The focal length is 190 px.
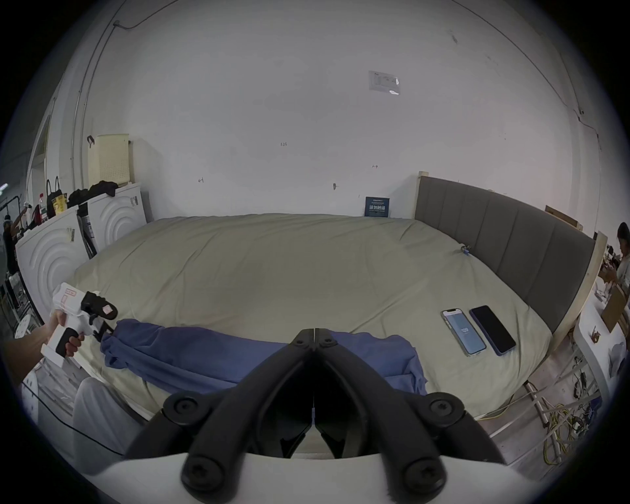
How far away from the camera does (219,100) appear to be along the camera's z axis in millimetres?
904

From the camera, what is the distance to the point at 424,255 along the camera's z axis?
64.0 cm

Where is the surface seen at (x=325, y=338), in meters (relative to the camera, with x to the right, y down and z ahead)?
(0.006, 0.047, 0.094)

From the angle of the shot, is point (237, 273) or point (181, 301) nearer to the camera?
point (181, 301)

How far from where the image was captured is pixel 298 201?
124.7 centimetres

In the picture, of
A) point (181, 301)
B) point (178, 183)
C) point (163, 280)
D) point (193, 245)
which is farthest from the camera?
point (178, 183)

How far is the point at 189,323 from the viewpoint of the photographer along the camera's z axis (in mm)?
345

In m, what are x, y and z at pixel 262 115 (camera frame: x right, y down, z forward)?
(-0.344, -0.898, 0.984)

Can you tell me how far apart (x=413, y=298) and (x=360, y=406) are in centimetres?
47.5

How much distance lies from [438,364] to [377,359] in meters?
0.138

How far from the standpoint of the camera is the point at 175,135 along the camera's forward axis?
0.981 metres

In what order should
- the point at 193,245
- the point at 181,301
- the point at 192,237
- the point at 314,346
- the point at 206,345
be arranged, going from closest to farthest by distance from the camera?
the point at 314,346
the point at 206,345
the point at 181,301
the point at 193,245
the point at 192,237

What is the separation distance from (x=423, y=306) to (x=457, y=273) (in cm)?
24.4

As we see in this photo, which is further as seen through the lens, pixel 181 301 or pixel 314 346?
pixel 181 301

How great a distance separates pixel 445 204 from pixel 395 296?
2.277 ft

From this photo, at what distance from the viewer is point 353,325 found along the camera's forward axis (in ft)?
1.229

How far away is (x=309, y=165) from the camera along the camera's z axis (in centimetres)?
114.1

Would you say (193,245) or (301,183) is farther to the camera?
(301,183)

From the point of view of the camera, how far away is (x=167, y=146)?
1.013 m

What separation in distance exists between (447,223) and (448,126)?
88.2 cm

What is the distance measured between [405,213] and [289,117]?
1.060 meters

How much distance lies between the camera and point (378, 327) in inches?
14.47

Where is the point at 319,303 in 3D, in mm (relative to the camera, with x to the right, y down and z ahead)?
(9, 123, 437)
